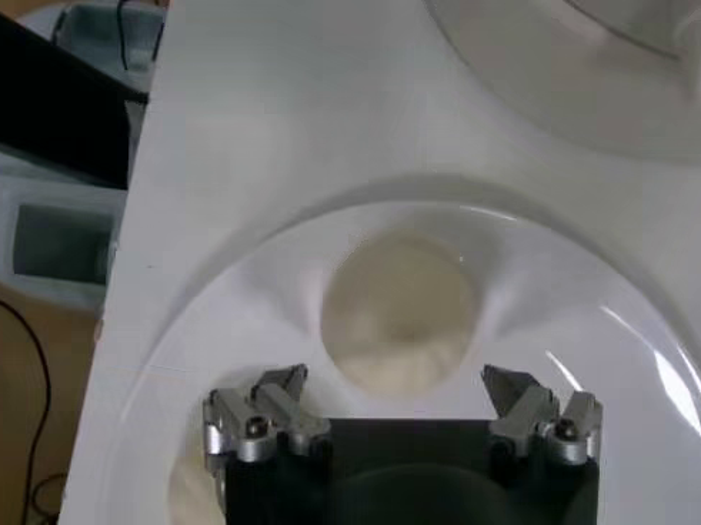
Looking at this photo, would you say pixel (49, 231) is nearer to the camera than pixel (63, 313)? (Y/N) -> Y.
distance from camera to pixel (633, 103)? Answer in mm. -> 202 millimeters.
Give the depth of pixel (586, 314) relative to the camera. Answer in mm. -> 242 millimeters.
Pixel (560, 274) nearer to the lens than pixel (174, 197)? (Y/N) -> Y.
